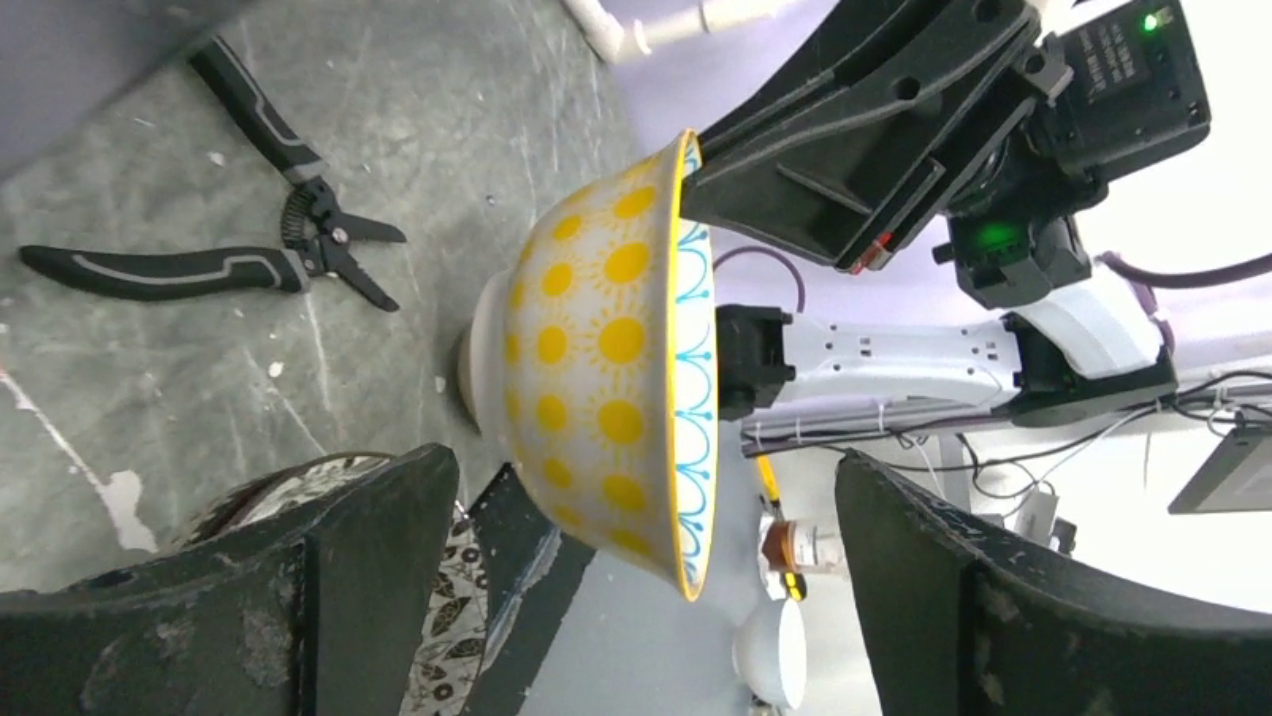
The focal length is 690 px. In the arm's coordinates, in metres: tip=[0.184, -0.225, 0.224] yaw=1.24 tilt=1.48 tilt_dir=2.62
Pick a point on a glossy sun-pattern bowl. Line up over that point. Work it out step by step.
Glossy sun-pattern bowl: at (594, 398)
Where the gripper would land: (82, 543)
Gap right in the image ≈ -0.017 m (measured in the arm's xy plane; from this camera angle, the point appears right of the landing spot)
Gap up in the image ≈ 0.008 m
Image right, in the arm's axes = (cos(yaw), sin(yaw)) = (cos(1.24), sin(1.24)) = (0.325, 0.946)
Image up, in the arm's axes = (-sin(yaw), cos(yaw)) = (-0.946, 0.325)
Move = gap right × image right + gap up × image up = -0.017 × (0.325, 0.946) + 0.008 × (-0.946, 0.325) = (-0.013, -0.013) m
New position = tip + move = (0.184, -0.225) + (-0.013, -0.013) = (0.171, -0.238) m
Distance to move = √((-0.013)² + (-0.013)²) = 0.018 m
Lined up already (within 0.02 m)? 0.018 < 0.02, so yes
